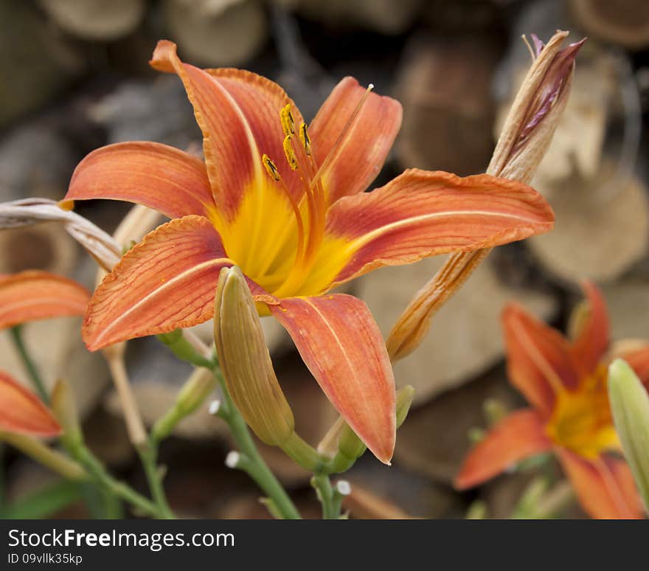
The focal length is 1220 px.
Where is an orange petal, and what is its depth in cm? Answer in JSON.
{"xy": [434, 217], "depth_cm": 28.7}
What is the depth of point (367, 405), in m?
0.262
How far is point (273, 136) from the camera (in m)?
0.315
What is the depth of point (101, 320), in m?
0.260
